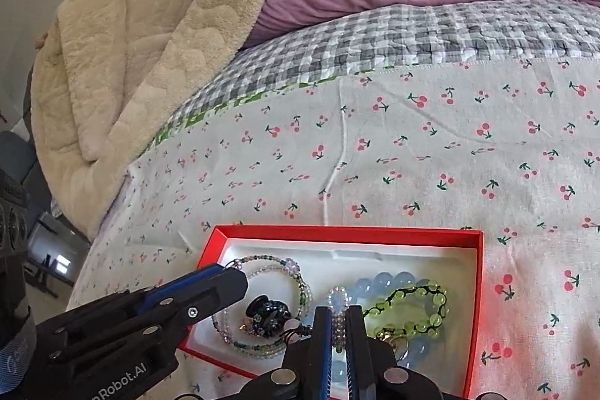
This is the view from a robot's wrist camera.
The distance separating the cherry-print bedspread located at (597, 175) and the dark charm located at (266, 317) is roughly 245 millimeters.
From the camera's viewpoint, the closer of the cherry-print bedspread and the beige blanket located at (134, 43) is the cherry-print bedspread.
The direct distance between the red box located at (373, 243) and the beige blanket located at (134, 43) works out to 776 millimeters.
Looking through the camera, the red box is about 176 millimeters away.
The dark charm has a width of 23 millimeters.
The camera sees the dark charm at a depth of 170 millimeters.
